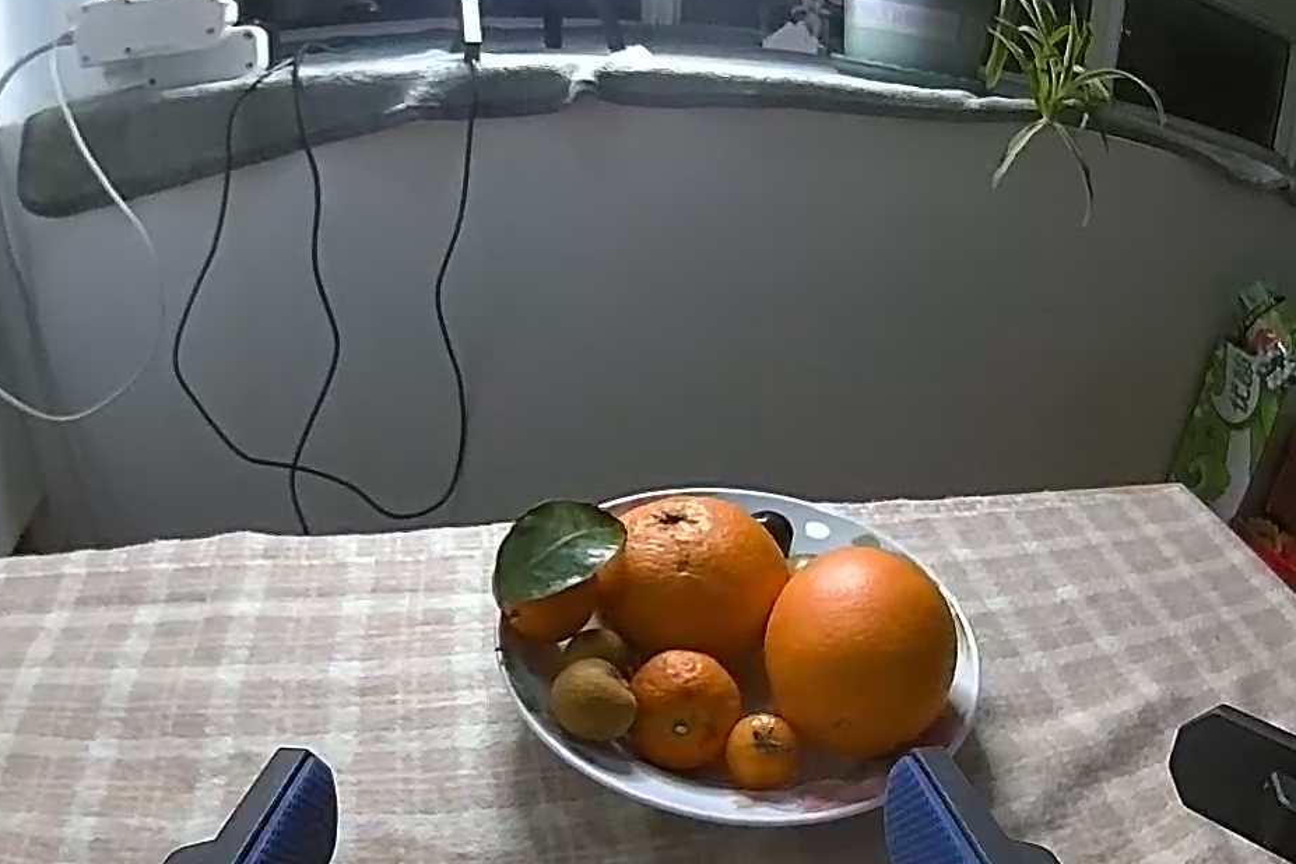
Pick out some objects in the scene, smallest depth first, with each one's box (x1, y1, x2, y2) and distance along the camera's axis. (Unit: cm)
1. orange fruit: [765, 548, 956, 761], 25.5 cm
2. white plate: [498, 487, 980, 828], 26.2 cm
3. orange fruit: [724, 713, 798, 791], 26.2 cm
4. brown kiwi fruit: [551, 658, 638, 742], 26.5 cm
5. orange fruit: [631, 650, 742, 772], 27.2 cm
6. green leaf: [492, 501, 626, 611], 28.9 cm
7. orange fruit: [506, 579, 598, 642], 29.3 cm
8. orange fruit: [598, 496, 790, 657], 29.6 cm
9. green snack bag: [1170, 344, 1279, 519], 78.0 cm

